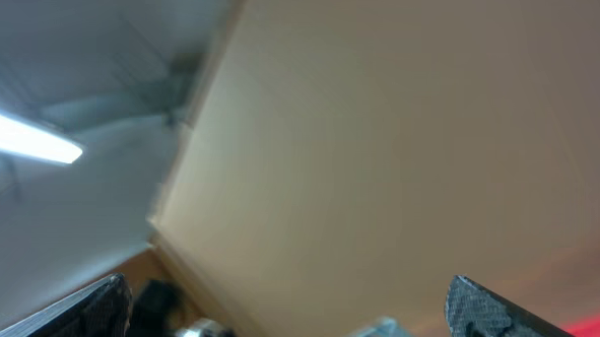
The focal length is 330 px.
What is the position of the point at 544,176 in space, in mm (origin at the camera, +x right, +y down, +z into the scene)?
(381, 12, 523)

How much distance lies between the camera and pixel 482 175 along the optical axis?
1.864ft

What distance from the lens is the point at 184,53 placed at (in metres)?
2.935

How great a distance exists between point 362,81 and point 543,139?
29.8 cm

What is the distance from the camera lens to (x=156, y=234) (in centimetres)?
120.5

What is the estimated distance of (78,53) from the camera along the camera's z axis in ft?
7.689

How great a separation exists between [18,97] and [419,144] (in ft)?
9.416

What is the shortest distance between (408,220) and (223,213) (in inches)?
21.32

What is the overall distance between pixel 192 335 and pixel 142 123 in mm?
3503

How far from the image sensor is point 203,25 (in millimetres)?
2823

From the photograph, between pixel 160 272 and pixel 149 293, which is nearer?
pixel 149 293

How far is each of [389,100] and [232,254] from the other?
68.6 centimetres

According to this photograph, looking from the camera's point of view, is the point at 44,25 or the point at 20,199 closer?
the point at 44,25

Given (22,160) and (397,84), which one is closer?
(397,84)

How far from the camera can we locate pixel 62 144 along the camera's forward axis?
1.609m

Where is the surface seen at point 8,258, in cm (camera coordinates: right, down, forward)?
(-255.0, 78.7, 276.2)

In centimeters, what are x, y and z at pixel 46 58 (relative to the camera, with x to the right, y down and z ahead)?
(-178.0, -77.3, 222.7)

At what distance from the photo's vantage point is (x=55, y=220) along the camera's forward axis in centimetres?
303.4

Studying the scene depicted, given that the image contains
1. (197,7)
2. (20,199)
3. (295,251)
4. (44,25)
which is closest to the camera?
(295,251)

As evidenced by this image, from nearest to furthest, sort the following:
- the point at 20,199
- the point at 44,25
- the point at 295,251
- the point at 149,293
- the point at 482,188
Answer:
1. the point at 149,293
2. the point at 482,188
3. the point at 295,251
4. the point at 44,25
5. the point at 20,199

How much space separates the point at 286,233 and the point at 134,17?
2.327 m

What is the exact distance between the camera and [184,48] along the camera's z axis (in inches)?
113.60

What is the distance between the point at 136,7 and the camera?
234.0 cm
